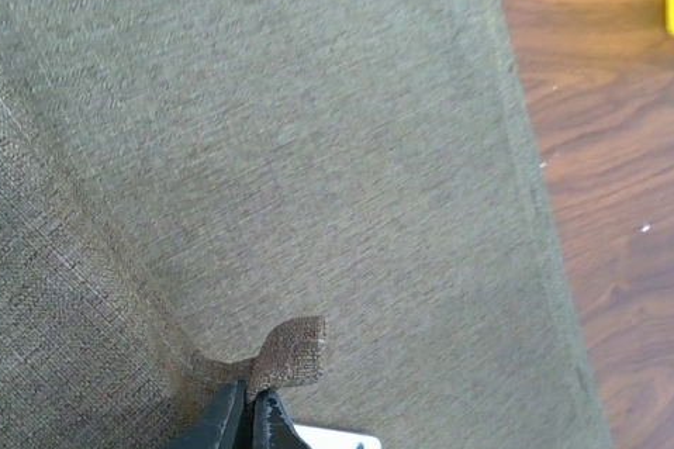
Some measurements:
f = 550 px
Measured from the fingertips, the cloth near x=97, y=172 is 0.084 m away.
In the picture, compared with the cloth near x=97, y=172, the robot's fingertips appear lower.
